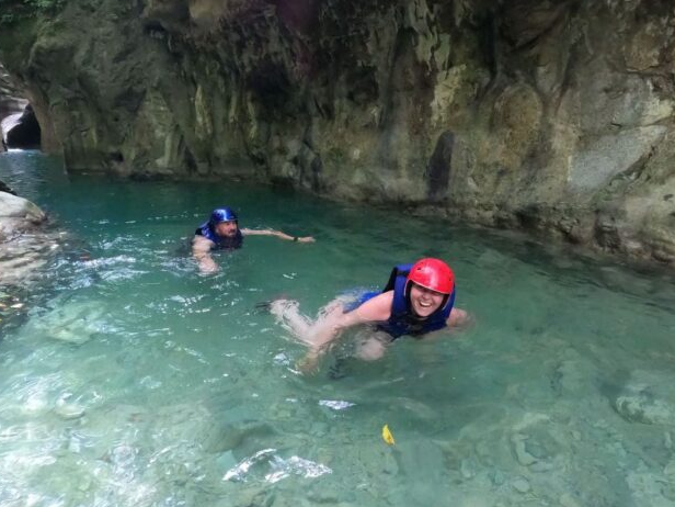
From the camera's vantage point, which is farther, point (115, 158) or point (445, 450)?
point (115, 158)

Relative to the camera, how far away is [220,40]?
11.9 metres

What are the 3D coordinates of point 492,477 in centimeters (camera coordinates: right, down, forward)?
(88, 127, 292)

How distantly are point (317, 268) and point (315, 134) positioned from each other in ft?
18.3

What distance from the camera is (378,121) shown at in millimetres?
9719

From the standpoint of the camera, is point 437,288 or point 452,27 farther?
point 452,27

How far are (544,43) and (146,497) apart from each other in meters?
7.33

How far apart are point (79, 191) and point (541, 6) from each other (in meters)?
11.5

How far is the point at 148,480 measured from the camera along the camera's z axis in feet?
9.26

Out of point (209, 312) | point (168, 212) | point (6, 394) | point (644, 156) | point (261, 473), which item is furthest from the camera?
point (168, 212)

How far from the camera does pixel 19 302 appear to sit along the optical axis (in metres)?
5.23

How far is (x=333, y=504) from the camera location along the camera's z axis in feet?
8.95

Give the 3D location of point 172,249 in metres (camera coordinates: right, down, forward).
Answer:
(-2.44, -0.06, 7.30)

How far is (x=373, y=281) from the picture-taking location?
19.7 ft

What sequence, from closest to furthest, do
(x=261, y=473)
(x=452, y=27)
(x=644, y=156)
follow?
(x=261, y=473), (x=644, y=156), (x=452, y=27)

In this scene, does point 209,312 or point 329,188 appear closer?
point 209,312

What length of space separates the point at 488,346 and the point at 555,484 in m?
1.54

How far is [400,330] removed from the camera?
13.6 ft

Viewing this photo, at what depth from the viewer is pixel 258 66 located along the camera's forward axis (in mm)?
11798

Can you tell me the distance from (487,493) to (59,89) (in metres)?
16.6

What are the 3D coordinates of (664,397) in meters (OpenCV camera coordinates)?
(2.27, 1.00, 3.59)

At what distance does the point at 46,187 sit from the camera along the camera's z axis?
45.3 ft

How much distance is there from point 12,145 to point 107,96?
20.5m
